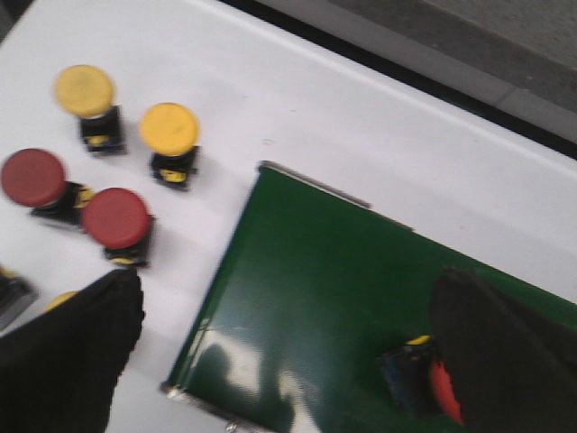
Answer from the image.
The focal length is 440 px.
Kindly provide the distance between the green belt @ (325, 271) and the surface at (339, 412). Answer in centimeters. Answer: Around 8.1 centimeters.
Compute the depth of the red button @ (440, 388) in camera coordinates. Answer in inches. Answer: 8.4 inches from the camera.
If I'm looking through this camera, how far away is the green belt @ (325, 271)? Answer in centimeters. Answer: Around 28.0 centimeters.
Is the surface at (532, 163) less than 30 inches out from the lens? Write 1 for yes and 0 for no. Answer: 1
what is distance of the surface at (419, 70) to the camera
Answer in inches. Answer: It's roughly 16.3 inches from the lens.
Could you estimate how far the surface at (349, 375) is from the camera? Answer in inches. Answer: About 10.3 inches.
